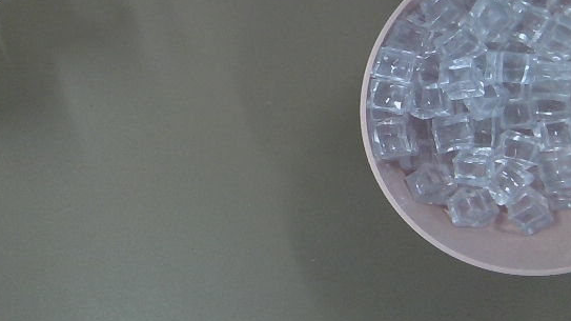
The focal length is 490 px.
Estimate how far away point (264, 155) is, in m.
0.410
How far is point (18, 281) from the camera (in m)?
0.442
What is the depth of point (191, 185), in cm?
41.8
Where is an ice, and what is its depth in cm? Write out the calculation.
Position in the image: (471, 206)
Edges: (447, 206), (496, 206)
Size in pixels = 496 − 447 = 49 px
Real size ≈ 3.3 cm
Distance from the camera = focal length × real size / size in pixels = 490 × 3.3 / 49 = 33.0 cm
